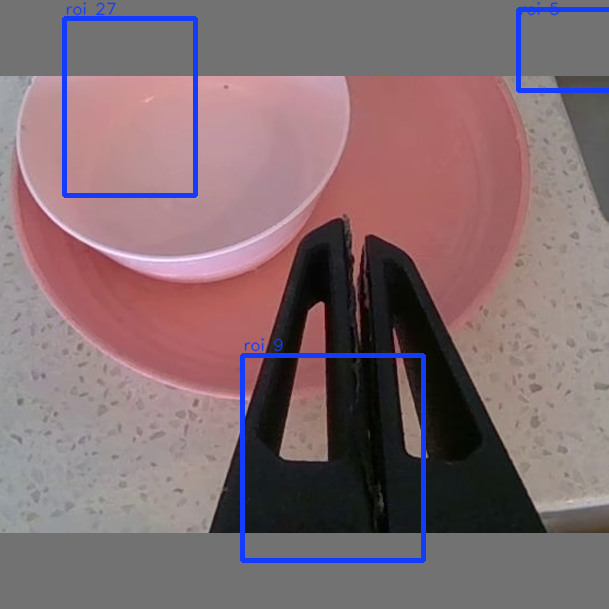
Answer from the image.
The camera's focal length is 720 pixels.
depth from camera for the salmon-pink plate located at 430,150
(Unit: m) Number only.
0.299
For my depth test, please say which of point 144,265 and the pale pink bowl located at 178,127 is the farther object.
pale pink bowl located at 178,127
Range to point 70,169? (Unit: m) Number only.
0.287
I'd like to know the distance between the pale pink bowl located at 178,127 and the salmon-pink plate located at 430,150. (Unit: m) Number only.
0.109
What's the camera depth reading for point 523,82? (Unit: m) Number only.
0.332
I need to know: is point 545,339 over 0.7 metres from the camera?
no
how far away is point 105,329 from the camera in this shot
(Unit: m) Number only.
0.267
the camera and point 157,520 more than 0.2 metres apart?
yes
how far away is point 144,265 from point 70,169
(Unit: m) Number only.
0.058
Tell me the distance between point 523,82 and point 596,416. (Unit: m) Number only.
0.156
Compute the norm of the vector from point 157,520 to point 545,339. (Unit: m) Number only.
0.167
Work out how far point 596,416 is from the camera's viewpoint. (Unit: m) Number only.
0.280
